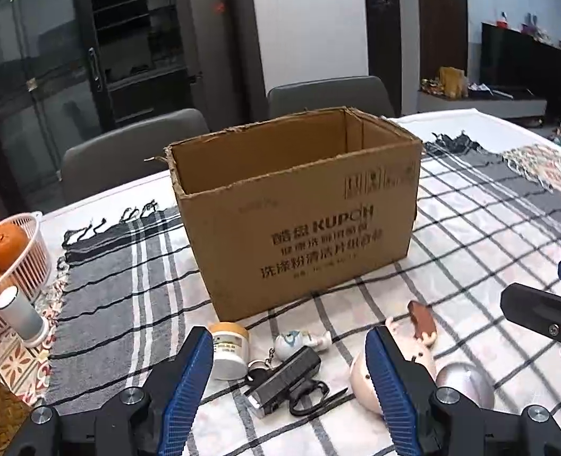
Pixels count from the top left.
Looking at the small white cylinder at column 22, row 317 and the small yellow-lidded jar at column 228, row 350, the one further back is the small white cylinder.
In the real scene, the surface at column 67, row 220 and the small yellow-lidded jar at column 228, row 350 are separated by 21 inches, point to point.
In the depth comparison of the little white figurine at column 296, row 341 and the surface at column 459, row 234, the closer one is the little white figurine at column 296, row 341.
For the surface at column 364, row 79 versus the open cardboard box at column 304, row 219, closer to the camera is the open cardboard box at column 304, row 219.
